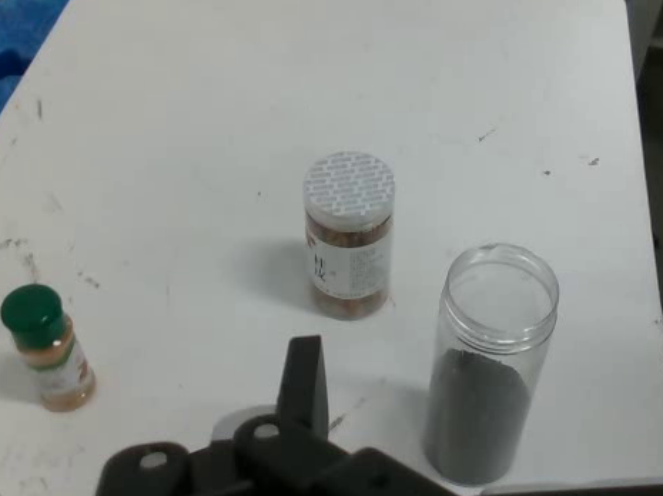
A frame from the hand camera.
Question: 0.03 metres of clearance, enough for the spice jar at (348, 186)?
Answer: No.

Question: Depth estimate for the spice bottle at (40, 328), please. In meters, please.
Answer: 0.537

